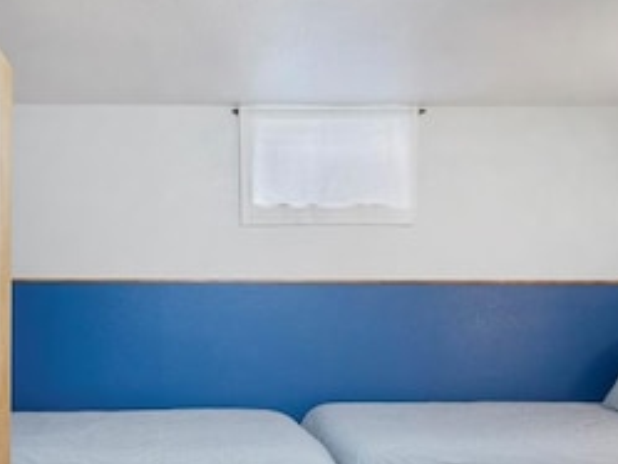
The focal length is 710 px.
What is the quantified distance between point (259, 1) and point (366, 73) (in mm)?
1040

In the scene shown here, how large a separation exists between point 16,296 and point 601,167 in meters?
3.34

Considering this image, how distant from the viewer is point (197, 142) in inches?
153

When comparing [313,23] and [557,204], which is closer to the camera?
[313,23]

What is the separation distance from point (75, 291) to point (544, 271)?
2.62 metres

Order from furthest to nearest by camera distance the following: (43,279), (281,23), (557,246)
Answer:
(557,246), (43,279), (281,23)

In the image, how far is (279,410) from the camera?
3863mm

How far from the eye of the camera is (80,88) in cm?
344

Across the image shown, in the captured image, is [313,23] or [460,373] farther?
[460,373]

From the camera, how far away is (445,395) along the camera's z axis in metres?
4.08

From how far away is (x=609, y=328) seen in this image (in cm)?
429

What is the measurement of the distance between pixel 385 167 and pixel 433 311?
84cm

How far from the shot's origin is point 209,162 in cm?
390

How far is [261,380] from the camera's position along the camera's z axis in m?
3.85

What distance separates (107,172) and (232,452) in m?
1.74

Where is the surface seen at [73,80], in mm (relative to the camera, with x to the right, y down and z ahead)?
(-1150, -733, 3318)

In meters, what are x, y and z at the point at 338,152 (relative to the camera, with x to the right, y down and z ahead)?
(0.13, -0.43, 4.04)

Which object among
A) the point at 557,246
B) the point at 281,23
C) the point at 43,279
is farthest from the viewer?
the point at 557,246

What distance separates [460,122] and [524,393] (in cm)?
155

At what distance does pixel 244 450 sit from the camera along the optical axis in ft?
9.40

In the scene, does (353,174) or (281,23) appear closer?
(281,23)

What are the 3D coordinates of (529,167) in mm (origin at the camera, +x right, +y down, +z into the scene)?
(1190, -347, 4297)

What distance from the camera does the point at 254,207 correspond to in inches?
154
